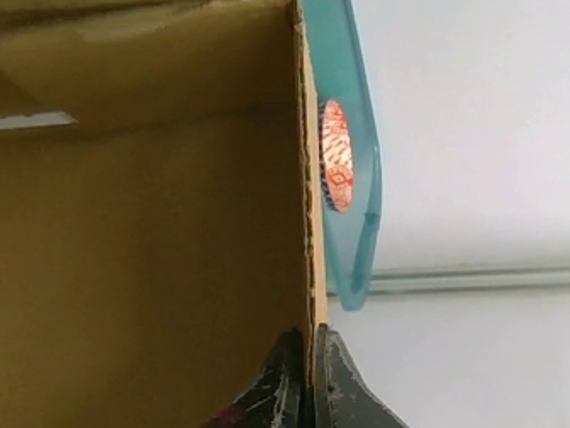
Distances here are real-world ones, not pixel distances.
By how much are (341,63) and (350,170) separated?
0.373 ft

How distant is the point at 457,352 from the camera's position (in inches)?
30.20

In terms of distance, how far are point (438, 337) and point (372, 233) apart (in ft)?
0.571

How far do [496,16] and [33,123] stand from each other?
55.5 centimetres

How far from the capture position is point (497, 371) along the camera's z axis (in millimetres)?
730

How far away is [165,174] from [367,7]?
0.532m

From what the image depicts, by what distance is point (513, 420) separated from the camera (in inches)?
26.65

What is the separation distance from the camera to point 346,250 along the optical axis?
682 mm

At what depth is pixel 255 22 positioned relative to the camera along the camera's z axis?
0.496 feet

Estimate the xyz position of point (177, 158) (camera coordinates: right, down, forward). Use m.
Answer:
(-0.030, -0.015, 0.189)

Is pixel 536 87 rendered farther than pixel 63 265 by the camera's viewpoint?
Yes

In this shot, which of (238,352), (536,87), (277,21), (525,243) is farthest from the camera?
(525,243)

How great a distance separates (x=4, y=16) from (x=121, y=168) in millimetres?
52

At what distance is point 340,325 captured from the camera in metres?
0.851

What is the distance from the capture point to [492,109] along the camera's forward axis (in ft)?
2.326

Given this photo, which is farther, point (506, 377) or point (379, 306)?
point (379, 306)

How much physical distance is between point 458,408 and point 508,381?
0.065 metres

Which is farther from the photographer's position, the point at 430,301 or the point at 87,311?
the point at 430,301

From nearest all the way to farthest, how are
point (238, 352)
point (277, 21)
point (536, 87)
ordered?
point (277, 21) < point (238, 352) < point (536, 87)

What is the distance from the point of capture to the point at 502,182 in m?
0.764

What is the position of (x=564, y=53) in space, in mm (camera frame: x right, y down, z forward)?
(278, -160, 652)

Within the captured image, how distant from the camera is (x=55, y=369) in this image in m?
0.181

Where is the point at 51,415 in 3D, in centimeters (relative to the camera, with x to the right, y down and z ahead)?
(-6.2, 5.4, 17.8)
